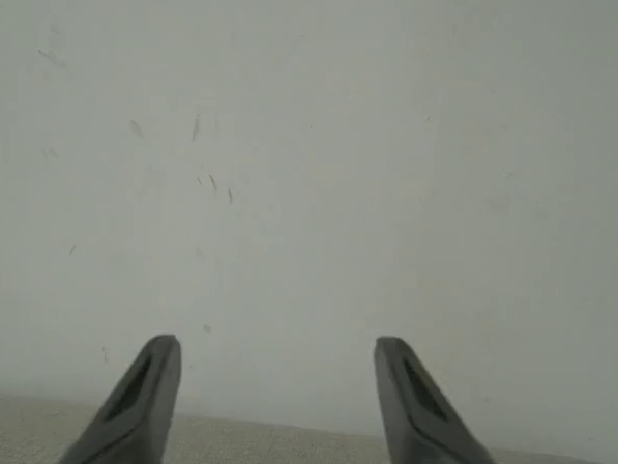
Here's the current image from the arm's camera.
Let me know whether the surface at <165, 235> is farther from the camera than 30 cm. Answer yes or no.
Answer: yes
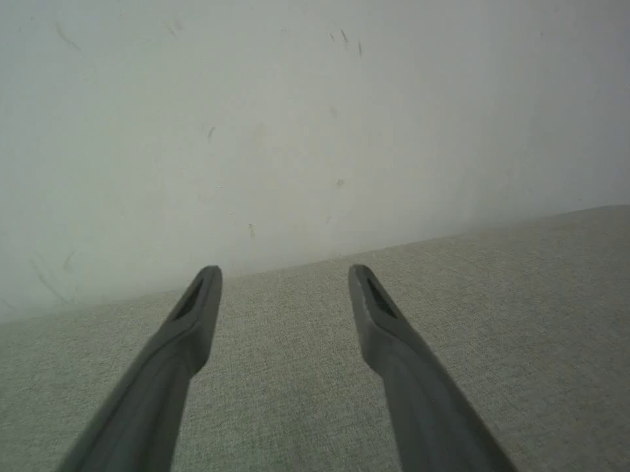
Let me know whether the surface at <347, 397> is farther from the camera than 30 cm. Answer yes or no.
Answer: no
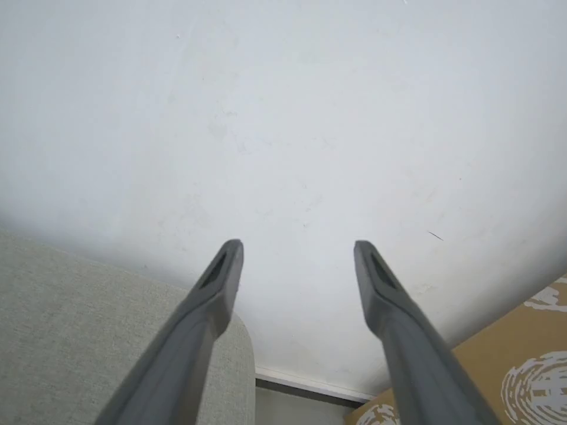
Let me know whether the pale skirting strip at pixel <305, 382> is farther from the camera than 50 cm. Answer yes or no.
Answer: yes
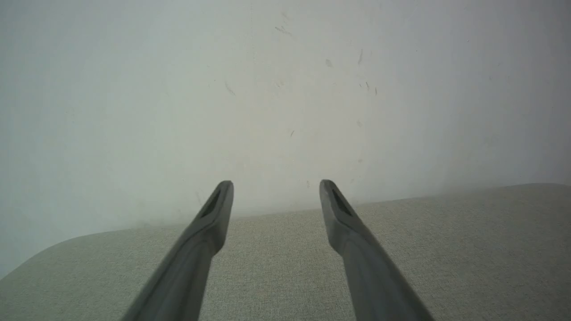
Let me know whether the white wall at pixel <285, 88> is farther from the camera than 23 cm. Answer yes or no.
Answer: yes
